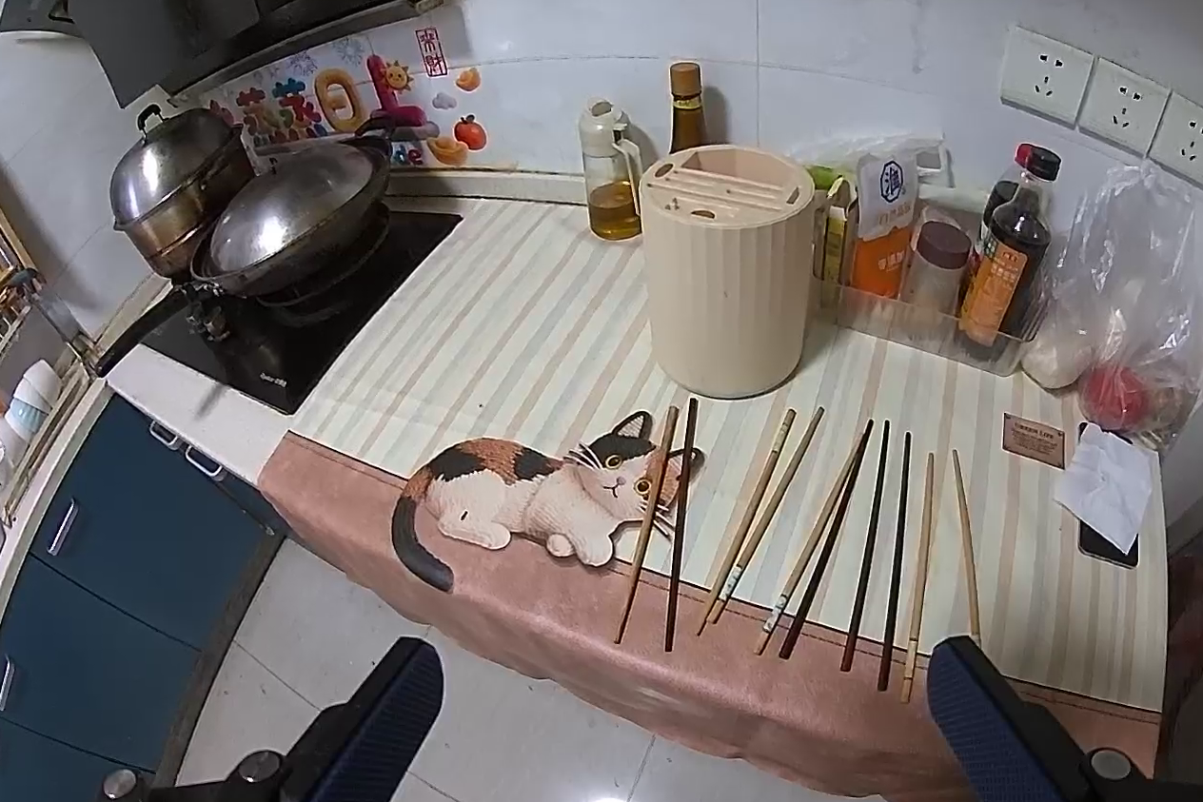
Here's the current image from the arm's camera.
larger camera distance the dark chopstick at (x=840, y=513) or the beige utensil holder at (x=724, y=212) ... The dark chopstick
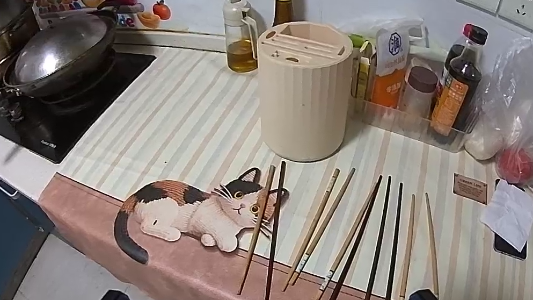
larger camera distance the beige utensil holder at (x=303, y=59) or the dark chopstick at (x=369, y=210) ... The dark chopstick
